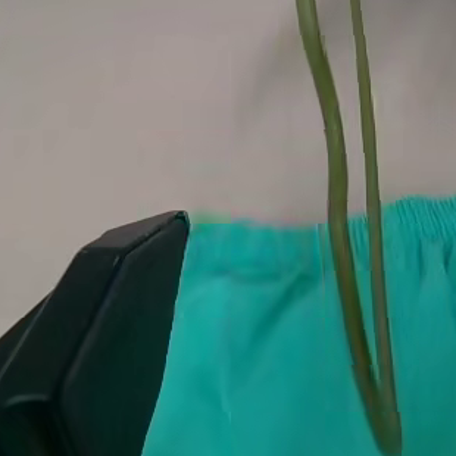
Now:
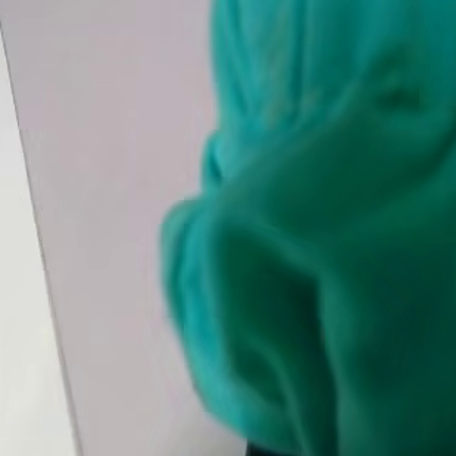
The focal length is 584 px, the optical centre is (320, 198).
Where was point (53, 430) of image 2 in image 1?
out of view
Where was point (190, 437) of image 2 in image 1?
out of view
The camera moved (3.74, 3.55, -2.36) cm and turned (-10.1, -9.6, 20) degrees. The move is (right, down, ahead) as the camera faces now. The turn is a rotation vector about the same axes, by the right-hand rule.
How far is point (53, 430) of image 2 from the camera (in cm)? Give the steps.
Same point in image 1: out of view, so can't triangulate
Depth by eye ≈ 26.8 cm
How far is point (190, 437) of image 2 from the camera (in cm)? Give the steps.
Same point in image 1: out of view, so can't triangulate
Depth by eye ≈ 24.2 cm
